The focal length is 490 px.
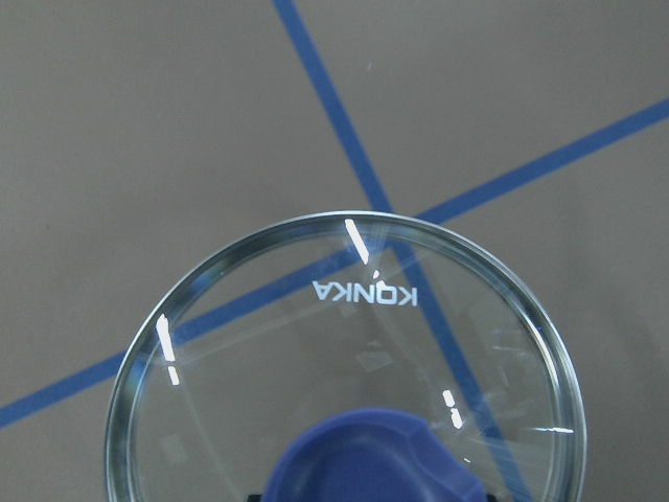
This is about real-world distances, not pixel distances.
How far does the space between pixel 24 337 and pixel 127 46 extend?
164 millimetres

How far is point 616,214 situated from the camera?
0.27 meters

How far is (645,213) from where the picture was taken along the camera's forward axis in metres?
0.27

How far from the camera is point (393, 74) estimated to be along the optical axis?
0.860 ft

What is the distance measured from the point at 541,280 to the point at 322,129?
0.15 meters

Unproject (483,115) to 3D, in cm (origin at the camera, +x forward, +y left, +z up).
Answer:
(26.4, -8.1, 7.5)

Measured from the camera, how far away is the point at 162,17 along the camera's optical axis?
0.26m

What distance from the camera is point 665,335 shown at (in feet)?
0.89

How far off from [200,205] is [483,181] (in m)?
0.15

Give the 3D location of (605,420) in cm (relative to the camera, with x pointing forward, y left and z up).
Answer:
(27.0, -15.2, -9.4)

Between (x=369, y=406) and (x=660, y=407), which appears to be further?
(x=660, y=407)

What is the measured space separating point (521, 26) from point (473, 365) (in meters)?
0.18

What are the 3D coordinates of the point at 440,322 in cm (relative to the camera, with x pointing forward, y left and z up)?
(25.6, -5.6, -3.7)

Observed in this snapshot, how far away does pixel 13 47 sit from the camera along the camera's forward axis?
25.4 centimetres

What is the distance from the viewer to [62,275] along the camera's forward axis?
0.846ft

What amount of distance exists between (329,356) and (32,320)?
6.27 inches

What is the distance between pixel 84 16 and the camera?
0.26 metres

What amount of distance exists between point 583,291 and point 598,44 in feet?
0.45

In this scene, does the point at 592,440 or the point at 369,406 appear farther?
the point at 592,440

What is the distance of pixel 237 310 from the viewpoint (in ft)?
0.86
